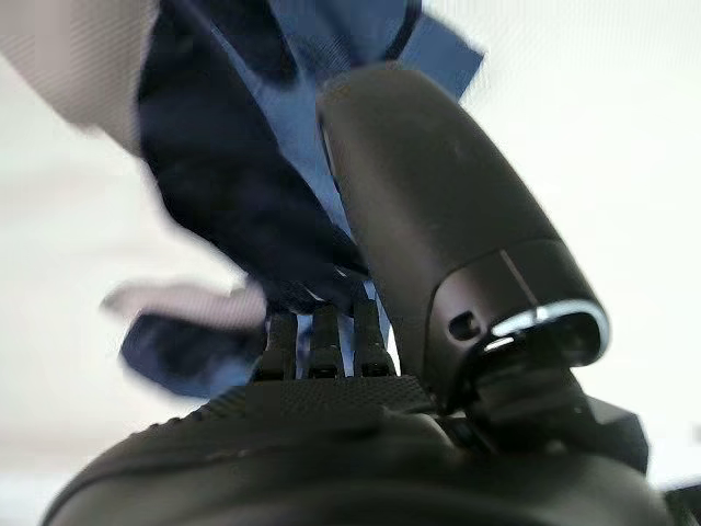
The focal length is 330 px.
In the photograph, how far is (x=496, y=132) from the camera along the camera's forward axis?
22.1cm
